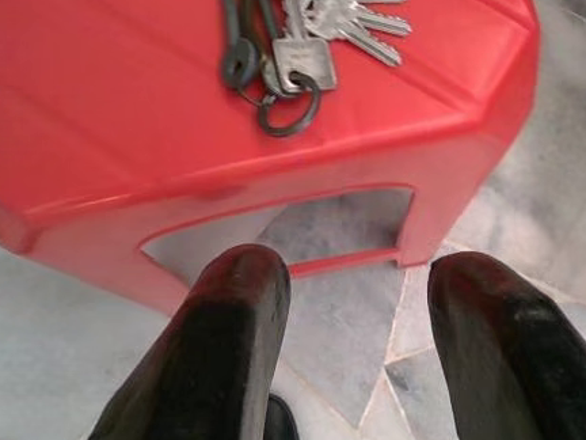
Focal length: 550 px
<question>So how far is pixel (96, 322) from pixel (7, 311) in inches? Just the number.</question>
<answer>4.2</answer>
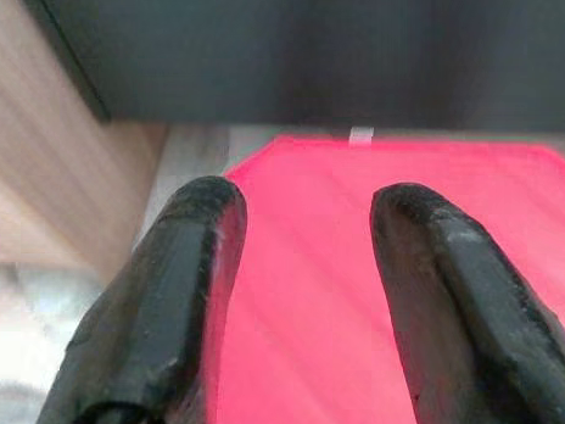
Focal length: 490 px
<question>So how far is pixel (56, 146) from pixel (189, 263) in inches? Just the number.</question>
<answer>22.7</answer>
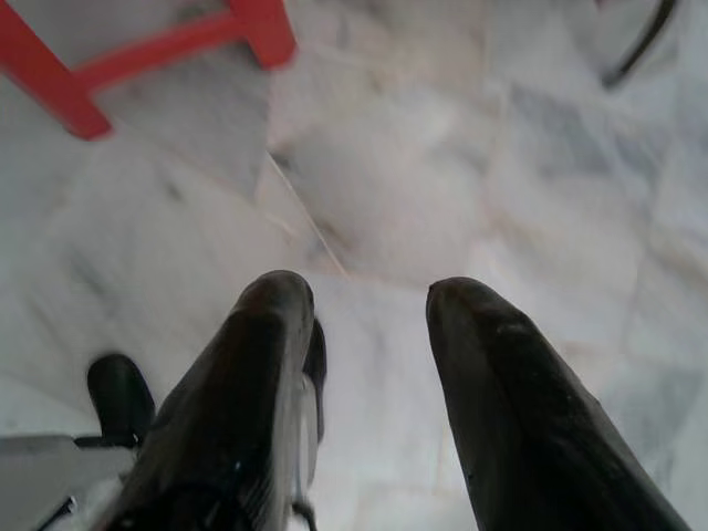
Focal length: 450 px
<question>So how far is pixel (379, 95) from pixel (310, 210) in inches? Just the number.</question>
<answer>8.0</answer>
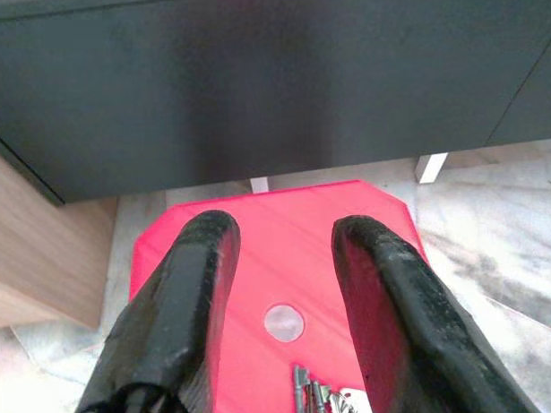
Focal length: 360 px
<question>So how far is pixel (80, 98) from pixel (472, 196) in inches? Just the number.</question>
<answer>33.3</answer>
